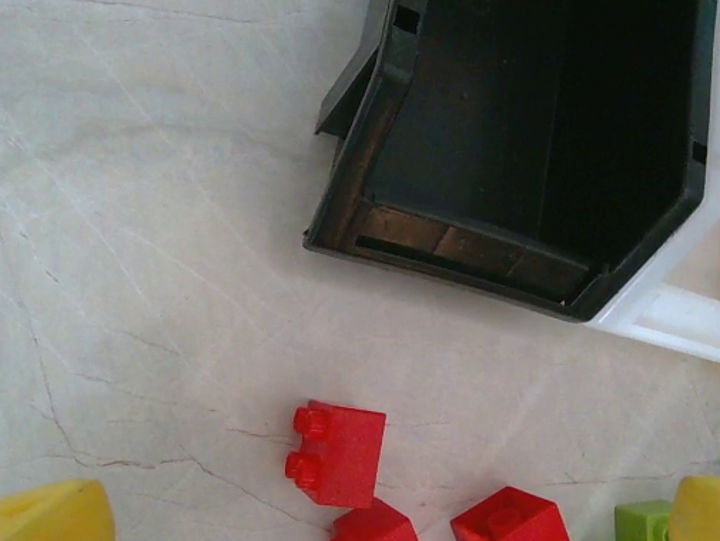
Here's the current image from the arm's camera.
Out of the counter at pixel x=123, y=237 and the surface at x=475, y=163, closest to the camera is the counter at pixel x=123, y=237.
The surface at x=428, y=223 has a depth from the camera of 18.4 cm.
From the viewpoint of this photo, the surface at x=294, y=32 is 22.8 cm away.
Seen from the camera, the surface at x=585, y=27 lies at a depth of 27.1 cm.
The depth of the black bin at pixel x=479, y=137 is 25.0 cm.
